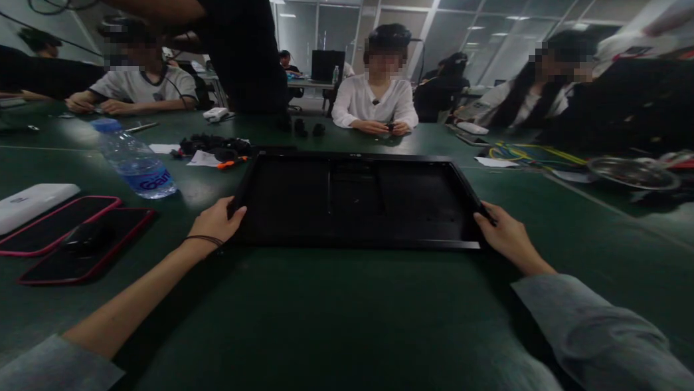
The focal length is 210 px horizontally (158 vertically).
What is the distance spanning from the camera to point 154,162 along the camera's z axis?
36.3 centimetres

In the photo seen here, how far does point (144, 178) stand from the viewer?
358 millimetres

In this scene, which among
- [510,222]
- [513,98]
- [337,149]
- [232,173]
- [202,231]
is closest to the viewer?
[202,231]

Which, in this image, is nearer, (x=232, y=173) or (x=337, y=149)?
(x=232, y=173)

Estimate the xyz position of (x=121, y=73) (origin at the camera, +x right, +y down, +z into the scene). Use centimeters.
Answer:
(-136.1, -96.9, 104.2)

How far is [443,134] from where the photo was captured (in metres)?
1.060

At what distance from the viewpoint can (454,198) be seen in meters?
0.473

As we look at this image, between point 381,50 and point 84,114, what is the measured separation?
1.488 meters

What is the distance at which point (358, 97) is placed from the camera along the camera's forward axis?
1.125 meters

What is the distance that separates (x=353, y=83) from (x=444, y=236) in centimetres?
111.4

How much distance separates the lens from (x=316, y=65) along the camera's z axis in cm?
274.3

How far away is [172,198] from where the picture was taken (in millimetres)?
414

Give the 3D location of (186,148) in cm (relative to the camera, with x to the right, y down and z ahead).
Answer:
(-50.6, -19.5, 58.2)

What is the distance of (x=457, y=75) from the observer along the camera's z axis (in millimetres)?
2313

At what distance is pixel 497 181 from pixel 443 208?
38.2 centimetres

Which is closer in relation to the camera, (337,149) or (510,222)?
(510,222)

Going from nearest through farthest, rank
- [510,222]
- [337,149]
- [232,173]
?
[510,222] → [232,173] → [337,149]

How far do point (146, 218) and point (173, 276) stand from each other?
20.4 cm

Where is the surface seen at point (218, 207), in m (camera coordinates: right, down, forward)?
(-0.215, 0.025, 0.320)

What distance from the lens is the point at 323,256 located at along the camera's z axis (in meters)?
0.321

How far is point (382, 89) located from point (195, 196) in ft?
3.802

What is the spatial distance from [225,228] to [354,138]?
2.518 feet
